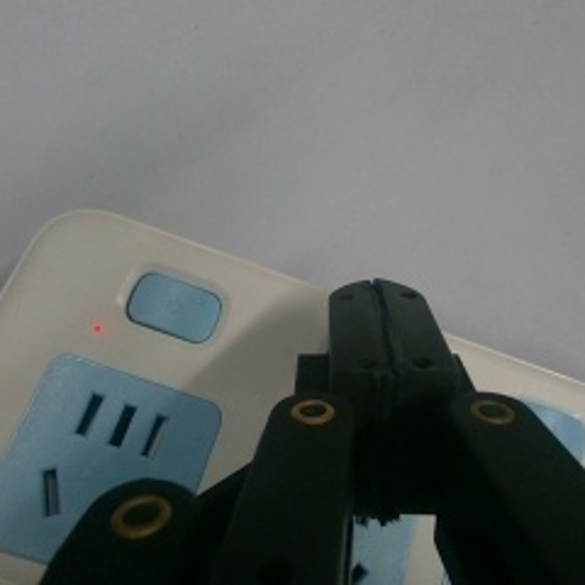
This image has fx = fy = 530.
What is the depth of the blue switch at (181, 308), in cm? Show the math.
Real size ≈ 1.9 cm
Endpoints: (130, 290), (217, 322)
Size in the image = √((217 - 130)² + (322 - 290)²) = 93 px
Depth = focal length × real size / size in the image = 530 × 1.9 / 93 = 10.8 cm
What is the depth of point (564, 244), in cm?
17.1
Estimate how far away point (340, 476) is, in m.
0.059
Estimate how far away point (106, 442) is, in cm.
9.8
